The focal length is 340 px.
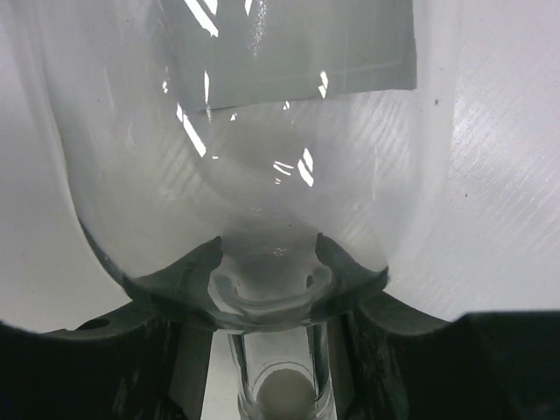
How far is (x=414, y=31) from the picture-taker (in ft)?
0.388

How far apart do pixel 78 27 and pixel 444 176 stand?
150 mm

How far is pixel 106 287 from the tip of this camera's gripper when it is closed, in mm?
78

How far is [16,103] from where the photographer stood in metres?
0.132

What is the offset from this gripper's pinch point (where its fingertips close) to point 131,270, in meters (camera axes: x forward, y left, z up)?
(0.012, 0.065, -0.008)

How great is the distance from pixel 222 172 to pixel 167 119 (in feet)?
0.096

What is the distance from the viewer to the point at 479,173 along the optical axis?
0.139 meters

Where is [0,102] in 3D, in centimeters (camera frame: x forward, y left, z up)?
(13.2, 10.9, 4.2)

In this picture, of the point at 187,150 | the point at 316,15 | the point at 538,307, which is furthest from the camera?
the point at 538,307

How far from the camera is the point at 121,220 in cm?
15.2

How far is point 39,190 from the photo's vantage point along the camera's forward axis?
5.65 inches

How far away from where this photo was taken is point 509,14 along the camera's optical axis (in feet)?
0.393

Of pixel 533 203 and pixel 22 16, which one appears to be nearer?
pixel 22 16

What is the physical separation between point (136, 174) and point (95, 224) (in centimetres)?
3.0

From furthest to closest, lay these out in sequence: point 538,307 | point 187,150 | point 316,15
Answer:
point 538,307, point 187,150, point 316,15

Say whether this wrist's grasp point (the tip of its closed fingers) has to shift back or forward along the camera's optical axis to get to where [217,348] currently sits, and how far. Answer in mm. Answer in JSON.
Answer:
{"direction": "forward", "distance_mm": 20}

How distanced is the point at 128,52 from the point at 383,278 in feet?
0.457

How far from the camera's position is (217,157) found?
136 mm

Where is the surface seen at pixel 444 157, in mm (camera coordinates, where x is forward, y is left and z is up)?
(136, -65, 22)

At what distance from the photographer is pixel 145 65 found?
4.95 inches

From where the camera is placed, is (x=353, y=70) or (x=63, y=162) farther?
(x=63, y=162)

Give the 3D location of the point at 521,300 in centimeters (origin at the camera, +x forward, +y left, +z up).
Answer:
(15.9, -11.2, -4.2)

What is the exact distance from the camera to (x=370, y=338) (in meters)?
0.066

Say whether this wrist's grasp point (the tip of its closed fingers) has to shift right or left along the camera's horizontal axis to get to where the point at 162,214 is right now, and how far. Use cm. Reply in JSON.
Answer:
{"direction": "left", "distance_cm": 4.7}

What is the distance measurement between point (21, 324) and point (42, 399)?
0.520 feet

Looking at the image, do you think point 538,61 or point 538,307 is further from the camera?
point 538,307
